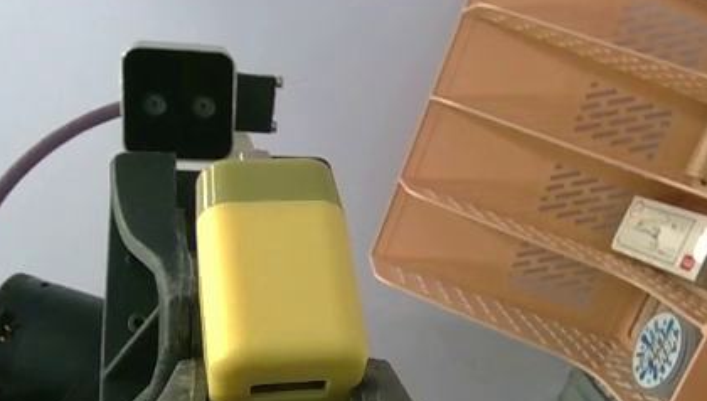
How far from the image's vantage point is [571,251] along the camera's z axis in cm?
63.3

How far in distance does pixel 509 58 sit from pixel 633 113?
128 millimetres

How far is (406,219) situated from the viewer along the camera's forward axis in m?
0.71

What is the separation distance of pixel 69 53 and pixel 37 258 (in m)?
0.22

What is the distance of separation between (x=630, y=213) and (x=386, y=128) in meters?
0.25

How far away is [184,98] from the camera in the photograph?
0.28 meters

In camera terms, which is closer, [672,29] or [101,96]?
[672,29]

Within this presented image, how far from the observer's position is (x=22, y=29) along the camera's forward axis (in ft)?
2.41

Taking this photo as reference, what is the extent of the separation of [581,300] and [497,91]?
0.22 meters

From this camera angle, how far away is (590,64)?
687mm

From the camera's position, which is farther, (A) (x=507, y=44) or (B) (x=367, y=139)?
(B) (x=367, y=139)

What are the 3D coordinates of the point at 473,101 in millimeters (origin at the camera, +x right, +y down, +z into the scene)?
(110, -89, 690)

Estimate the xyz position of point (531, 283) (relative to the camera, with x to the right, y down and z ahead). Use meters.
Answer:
(0.174, 0.083, 0.719)

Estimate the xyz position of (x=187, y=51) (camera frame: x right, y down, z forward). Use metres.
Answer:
(-0.061, -0.054, 0.273)

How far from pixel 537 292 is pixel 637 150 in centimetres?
16.1

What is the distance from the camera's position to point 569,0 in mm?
675

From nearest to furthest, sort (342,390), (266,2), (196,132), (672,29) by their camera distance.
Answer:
(342,390), (196,132), (672,29), (266,2)

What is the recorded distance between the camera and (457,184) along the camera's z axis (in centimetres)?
70.2

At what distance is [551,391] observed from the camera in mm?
816

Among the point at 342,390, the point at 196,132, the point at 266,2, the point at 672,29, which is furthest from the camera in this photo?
the point at 266,2

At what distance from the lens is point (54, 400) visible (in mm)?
286

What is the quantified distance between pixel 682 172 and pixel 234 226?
2.191ft
